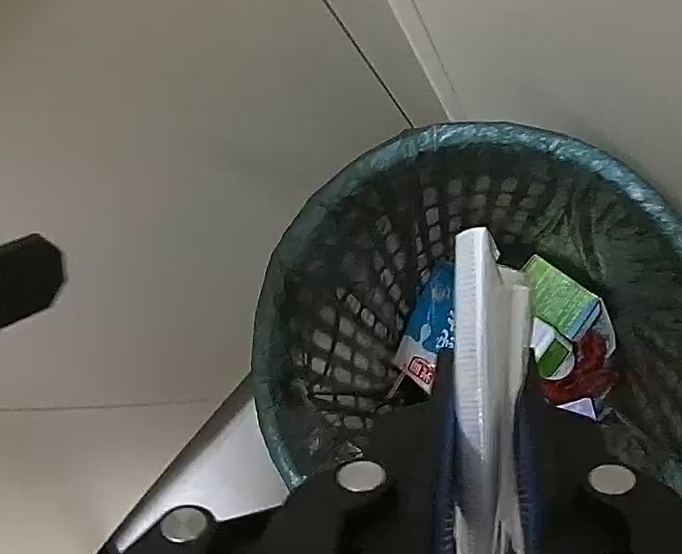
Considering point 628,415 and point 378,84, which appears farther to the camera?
point 378,84

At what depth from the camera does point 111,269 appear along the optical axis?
0.451m

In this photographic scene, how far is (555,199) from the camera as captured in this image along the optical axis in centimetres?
35.5

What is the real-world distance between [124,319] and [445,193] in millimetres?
327

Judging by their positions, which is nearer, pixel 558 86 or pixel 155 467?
pixel 558 86

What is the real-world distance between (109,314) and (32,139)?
220 millimetres

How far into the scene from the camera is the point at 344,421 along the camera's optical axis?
389 millimetres

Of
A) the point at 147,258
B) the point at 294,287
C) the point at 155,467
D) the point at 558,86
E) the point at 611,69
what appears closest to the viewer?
the point at 611,69

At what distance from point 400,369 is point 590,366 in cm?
17.3

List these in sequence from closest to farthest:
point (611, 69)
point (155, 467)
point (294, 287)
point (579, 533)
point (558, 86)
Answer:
point (579, 533) < point (611, 69) < point (558, 86) < point (294, 287) < point (155, 467)

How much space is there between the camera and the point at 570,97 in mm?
280

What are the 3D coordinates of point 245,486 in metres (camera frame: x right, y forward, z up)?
(-0.174, 0.912, -0.348)

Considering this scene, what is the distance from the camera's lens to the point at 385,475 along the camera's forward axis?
0.263ft

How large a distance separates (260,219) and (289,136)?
101 millimetres

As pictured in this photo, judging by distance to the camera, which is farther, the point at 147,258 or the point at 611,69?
the point at 147,258

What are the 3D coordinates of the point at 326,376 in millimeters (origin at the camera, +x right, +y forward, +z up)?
(-12, 398, -69)

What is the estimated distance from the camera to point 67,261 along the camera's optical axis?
1.328 feet

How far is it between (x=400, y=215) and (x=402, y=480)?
311 mm

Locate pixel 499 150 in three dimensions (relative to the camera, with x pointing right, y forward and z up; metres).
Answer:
(0.093, 0.322, 0.075)

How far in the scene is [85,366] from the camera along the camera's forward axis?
1.719 ft

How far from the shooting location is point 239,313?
2.225ft

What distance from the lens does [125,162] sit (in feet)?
1.240
